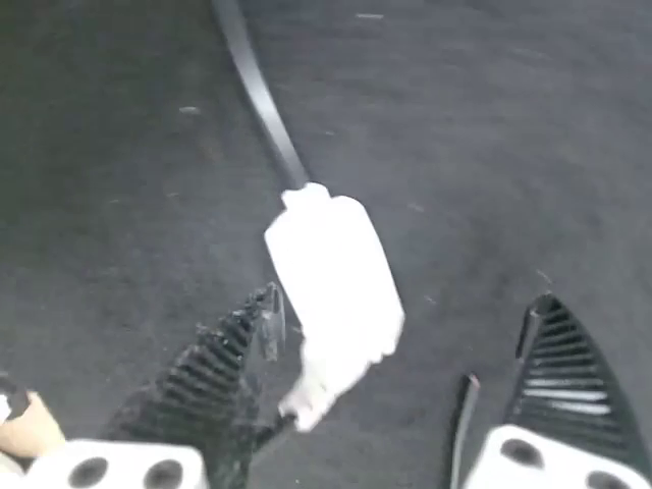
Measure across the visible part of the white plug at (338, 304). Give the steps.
True span ≈ 4.0 cm
Opposite edges: (293, 308), (401, 299)
Span in the image = √((401 - 293)² + (308 - 299)²) = 108 px
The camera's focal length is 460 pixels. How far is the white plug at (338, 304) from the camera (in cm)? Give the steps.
Distance = focal length × true span / span in the image = 460 × 4.0 / 108 = 17.0 cm
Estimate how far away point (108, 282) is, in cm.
16.9
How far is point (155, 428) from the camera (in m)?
0.081
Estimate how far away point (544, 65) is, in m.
0.135
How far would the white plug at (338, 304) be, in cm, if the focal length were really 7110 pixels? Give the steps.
Distance = focal length × true span / span in the image = 7110 × 4.0 / 108 = 263.3 cm
